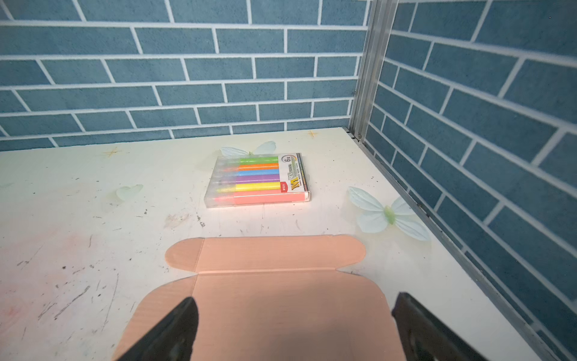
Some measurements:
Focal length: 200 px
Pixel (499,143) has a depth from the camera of 22.8 cm.
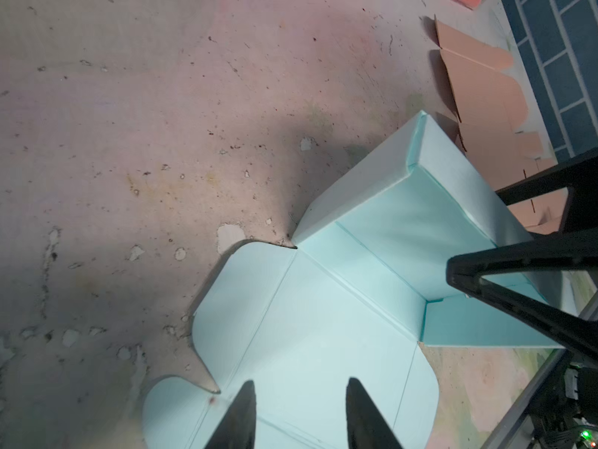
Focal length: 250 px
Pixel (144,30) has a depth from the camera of 18.2 cm.
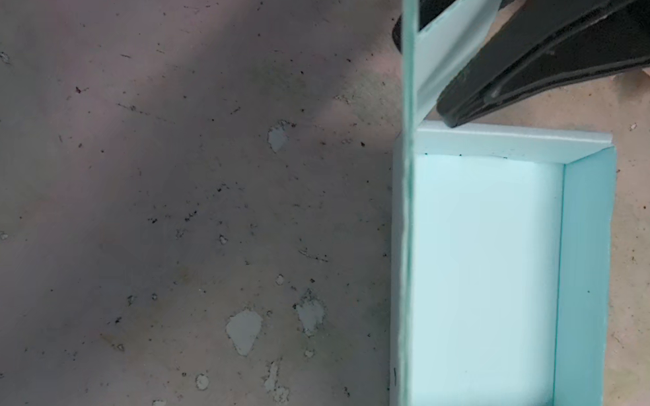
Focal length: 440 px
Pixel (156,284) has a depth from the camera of 24.7 cm.
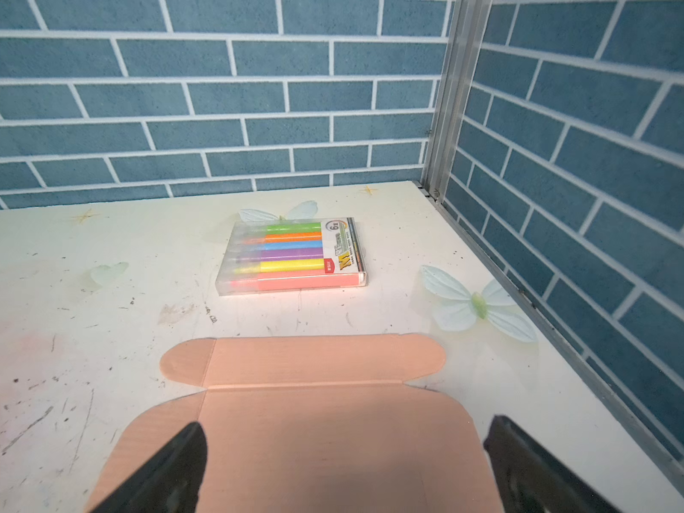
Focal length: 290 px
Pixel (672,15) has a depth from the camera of 20.2 cm.
